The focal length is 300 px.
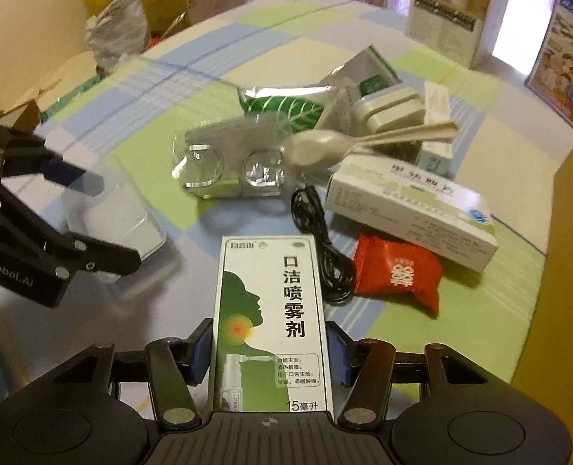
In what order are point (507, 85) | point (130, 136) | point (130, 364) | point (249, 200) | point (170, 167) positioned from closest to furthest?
point (130, 364)
point (249, 200)
point (170, 167)
point (130, 136)
point (507, 85)

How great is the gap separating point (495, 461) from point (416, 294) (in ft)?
0.48

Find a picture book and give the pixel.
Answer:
[571, 46]

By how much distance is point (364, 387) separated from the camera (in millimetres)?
68

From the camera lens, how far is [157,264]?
0.674ft

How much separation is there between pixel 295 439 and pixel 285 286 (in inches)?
3.80

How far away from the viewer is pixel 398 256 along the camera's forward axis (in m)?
0.18

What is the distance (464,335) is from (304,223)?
5.35 inches

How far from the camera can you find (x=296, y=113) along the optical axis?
0.797ft

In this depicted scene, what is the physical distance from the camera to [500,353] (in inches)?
6.51

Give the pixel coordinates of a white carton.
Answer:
[460, 13]

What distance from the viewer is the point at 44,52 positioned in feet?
3.25

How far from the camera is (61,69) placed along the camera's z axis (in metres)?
1.07

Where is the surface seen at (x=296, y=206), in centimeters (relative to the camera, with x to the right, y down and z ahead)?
(0.7, -1.9, 21.9)

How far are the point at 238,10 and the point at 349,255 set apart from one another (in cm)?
55.5

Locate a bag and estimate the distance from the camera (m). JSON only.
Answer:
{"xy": [121, 26], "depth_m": 0.823}

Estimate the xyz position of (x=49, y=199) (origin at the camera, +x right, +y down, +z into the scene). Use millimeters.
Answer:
(-238, -38, 245)

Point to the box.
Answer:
(117, 224)

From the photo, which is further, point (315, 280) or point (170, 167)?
point (170, 167)

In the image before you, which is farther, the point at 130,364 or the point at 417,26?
the point at 417,26

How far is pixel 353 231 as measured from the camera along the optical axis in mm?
218
